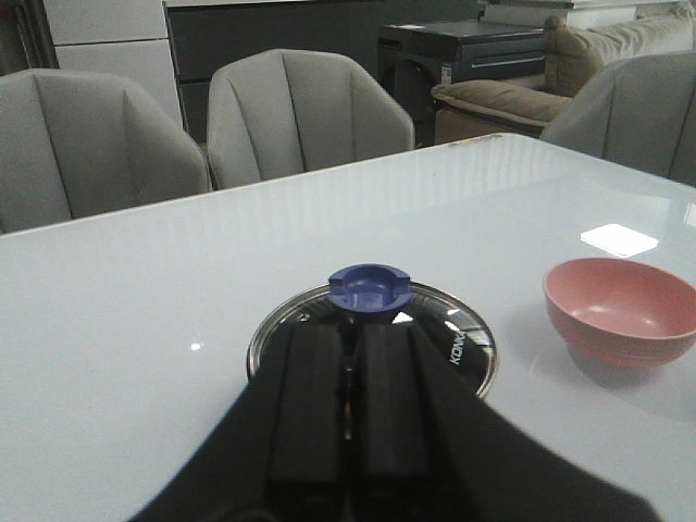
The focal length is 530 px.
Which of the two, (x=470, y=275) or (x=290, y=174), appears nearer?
(x=470, y=275)

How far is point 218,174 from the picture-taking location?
3.515ft

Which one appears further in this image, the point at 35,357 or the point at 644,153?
the point at 644,153

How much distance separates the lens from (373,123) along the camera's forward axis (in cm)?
123.6

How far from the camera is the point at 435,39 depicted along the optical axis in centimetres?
210.5

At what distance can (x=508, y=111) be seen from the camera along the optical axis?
1723 millimetres

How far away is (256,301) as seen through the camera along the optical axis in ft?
1.932

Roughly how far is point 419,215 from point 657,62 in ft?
2.170

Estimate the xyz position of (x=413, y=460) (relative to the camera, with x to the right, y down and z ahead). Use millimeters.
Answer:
(9, 31, 74)

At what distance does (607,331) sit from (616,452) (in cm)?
9.1

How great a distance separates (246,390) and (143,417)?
40.6cm

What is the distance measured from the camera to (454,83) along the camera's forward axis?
203.4cm

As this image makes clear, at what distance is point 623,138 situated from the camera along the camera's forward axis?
1.091m

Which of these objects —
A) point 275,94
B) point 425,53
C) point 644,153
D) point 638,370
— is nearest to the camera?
point 638,370

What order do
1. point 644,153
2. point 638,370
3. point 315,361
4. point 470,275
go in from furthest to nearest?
point 644,153
point 470,275
point 638,370
point 315,361

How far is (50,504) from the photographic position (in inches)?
14.54

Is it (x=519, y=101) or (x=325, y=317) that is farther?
(x=519, y=101)

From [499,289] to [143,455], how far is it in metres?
0.389

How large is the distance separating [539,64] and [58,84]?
6.085 feet

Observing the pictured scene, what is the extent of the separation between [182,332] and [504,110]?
1.460 metres

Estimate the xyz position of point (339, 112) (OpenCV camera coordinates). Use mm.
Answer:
(-21, -290, 1246)

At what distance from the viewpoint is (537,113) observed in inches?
64.15

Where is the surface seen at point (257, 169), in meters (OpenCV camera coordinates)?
(-0.202, -0.150, 1.178)
